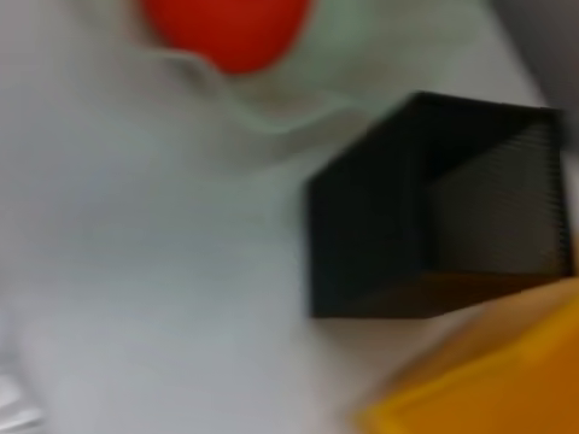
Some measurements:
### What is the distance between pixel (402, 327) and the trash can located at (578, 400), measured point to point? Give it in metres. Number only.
0.112

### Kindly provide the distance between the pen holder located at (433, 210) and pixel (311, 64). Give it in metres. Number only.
0.103

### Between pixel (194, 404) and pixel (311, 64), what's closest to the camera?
pixel (194, 404)

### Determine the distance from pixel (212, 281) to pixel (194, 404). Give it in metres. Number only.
0.056

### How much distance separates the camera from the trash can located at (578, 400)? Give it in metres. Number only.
0.401

